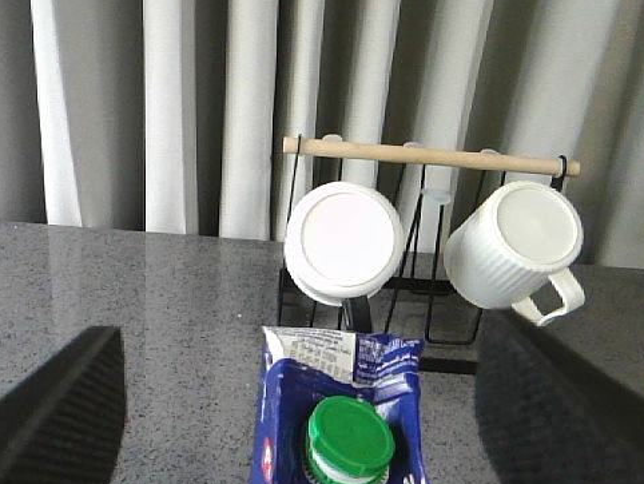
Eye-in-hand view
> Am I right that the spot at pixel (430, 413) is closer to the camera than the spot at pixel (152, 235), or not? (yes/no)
yes
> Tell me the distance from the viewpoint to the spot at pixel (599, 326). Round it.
The depth is 66 cm.
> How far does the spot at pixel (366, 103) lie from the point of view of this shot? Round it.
The camera is 66 cm from the spot at pixel (366, 103).
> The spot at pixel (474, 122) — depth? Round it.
That's 71 cm.
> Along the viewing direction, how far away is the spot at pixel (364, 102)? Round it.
That's 66 cm.
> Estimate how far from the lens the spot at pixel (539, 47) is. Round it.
Depth: 65 cm.
